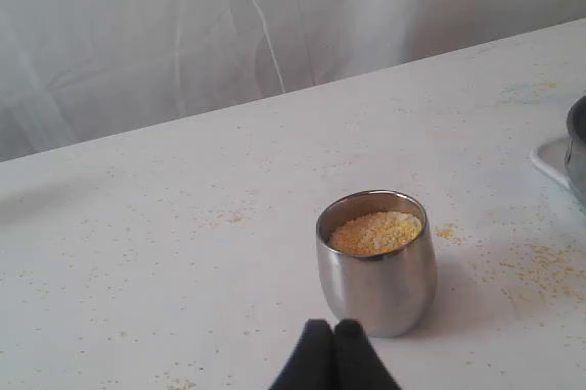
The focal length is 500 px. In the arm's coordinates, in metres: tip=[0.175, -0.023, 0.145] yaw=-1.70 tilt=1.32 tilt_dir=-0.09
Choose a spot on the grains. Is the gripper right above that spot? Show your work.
Grains: at (374, 232)
Where the gripper would land: below the picture
Error right in the picture ≈ 0.016 m
Error up in the picture ≈ 0.165 m
Picture right, in the arm's axes = (cos(yaw), sin(yaw)) = (cos(-1.70), sin(-1.70)) = (-0.129, -0.992)
Picture up, in the arm's axes = (-sin(yaw), cos(yaw)) = (0.992, -0.129)
Move = error right × picture right + error up × picture up = 0.016 × (-0.129, -0.992) + 0.165 × (0.992, -0.129) = (0.162, -0.037) m
New position = tip + move = (0.175, -0.023) + (0.162, -0.037) = (0.337, -0.060) m
Distance to move = √(0.162² + (-0.037)²) = 0.166 m
Lined up (within 0.02 m)? 0.166 ≥ 0.02, so no
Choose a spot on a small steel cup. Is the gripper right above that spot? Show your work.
Small steel cup: at (378, 282)
Where the gripper would land: below the picture
Error right in the picture ≈ 0.016 m
Error up in the picture ≈ 0.127 m
Picture right, in the arm's axes = (cos(yaw), sin(yaw)) = (cos(-1.70), sin(-1.70)) = (-0.129, -0.992)
Picture up, in the arm's axes = (-sin(yaw), cos(yaw)) = (0.992, -0.129)
Move = error right × picture right + error up × picture up = 0.016 × (-0.129, -0.992) + 0.127 × (0.992, -0.129) = (0.124, -0.032) m
New position = tip + move = (0.175, -0.023) + (0.124, -0.032) = (0.299, -0.055) m
Distance to move = √(0.124² + (-0.032)²) = 0.128 m
Lined up (within 0.02 m)? 0.128 ≥ 0.02, so no
